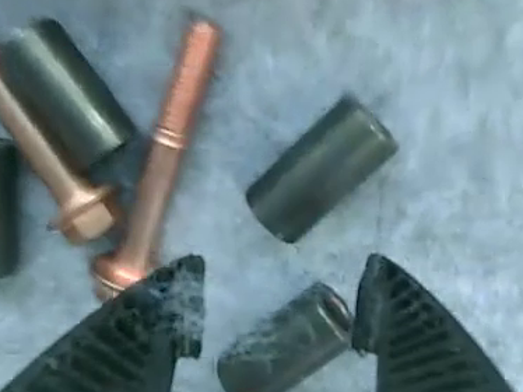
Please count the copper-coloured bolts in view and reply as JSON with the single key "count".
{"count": 2}

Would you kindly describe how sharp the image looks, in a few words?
Somewhat soft and blurry

Give me a length estimate for the black sleeve at pixel 284,345.
Around 37 millimeters

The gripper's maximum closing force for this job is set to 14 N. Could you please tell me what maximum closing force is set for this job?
14 N

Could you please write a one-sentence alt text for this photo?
Copper-coloured bolts and dark metal cylinders lie on a grey surface in front of two black gripper fingers.

What's the minimum gripper opening that fits around the black sleeve at pixel 284,345?
Around 17 millimeters

